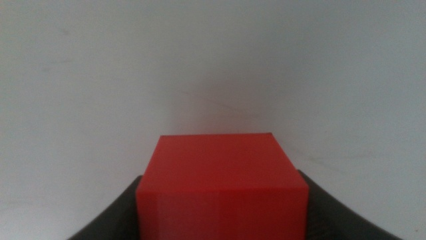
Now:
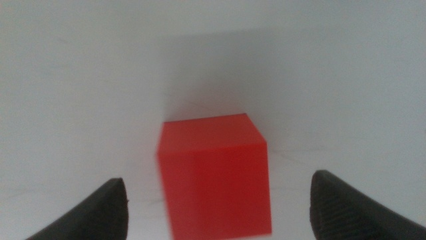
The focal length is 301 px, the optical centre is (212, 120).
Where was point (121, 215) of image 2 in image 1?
on the gripper
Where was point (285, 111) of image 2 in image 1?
[324, 111]
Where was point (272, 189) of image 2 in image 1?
hidden
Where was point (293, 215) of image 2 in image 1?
hidden
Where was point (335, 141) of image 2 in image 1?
[384, 146]
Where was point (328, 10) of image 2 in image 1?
out of view
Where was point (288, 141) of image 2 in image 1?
[328, 146]
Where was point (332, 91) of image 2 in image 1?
[384, 86]
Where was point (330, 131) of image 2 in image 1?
[379, 134]
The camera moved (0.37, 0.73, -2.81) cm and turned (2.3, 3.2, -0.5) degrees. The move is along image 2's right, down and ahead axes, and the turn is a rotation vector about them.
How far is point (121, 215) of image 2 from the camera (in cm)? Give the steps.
Same point in image 1: it moves with the camera, so can't triangulate
Estimated depth: about 11.0 cm
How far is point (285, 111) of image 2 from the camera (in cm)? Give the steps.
Same point in image 1: (324, 111)
Lens distortion: small
Corrected for the turn = (324, 111) rotated by (-2.3, -3.2, 0.5) degrees = (305, 124)
Disparity in x = 305 - 285 = 20 px
Pixels from centre = 305 - 212 = 93 px
Depth = (focal length * move right - pixels from centre * move ahead) / disparity = (301 * 0.37 - 93 * (-2.81)) / 20 = (111.37 - (-261.33)) / 20 = 372.7 / 20 = 18.6 cm
